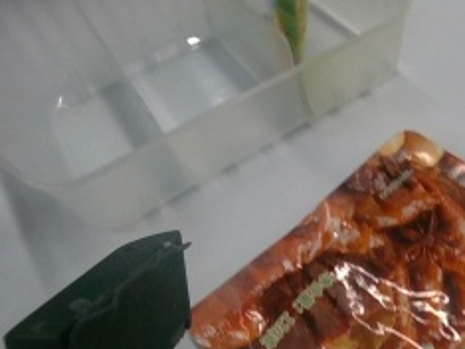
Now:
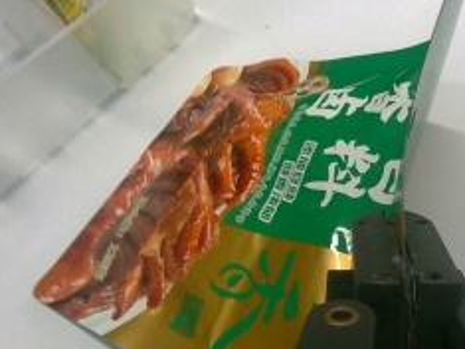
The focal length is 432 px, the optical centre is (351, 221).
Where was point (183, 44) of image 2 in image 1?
[374, 92]
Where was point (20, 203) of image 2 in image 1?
[186, 212]
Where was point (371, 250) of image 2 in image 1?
out of view
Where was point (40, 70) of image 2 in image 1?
[256, 99]
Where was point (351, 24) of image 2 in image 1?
out of view
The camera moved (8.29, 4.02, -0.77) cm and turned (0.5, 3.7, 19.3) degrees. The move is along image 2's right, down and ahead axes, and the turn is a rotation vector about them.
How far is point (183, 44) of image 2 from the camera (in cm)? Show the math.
Same point in image 1: (374, 92)
Lens distortion: small
Corrected for the turn = (374, 92) rotated by (-0.5, -3.7, -19.3) degrees = (303, 100)
Parallax in x = 303 - 183 = 120 px
Pixels from centre = 303 - 351 = -48 px
Depth = (focal length * move right - pixels from centre * move ahead) / parallax = (432 * 8.29 - (-48) * (-0.77)) / 120 = (3581.28 - 36.96) / 120 = 3544.32 / 120 = 29.5 cm
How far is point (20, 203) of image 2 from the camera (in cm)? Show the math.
Same point in image 1: (186, 212)
Lens distortion: small
Corrected for the turn = (186, 212) rotated by (-0.5, -3.7, -19.3) degrees = (161, 277)
Parallax in x = 161 - 20 = 141 px
Pixels from centre = 161 - 351 = -190 px
Depth = (focal length * move right - pixels from centre * move ahead) / parallax = (432 * 8.29 - (-190) * (-0.77)) / 141 = (3581.28 - 146.3) / 141 = 3434.98 / 141 = 24.4 cm
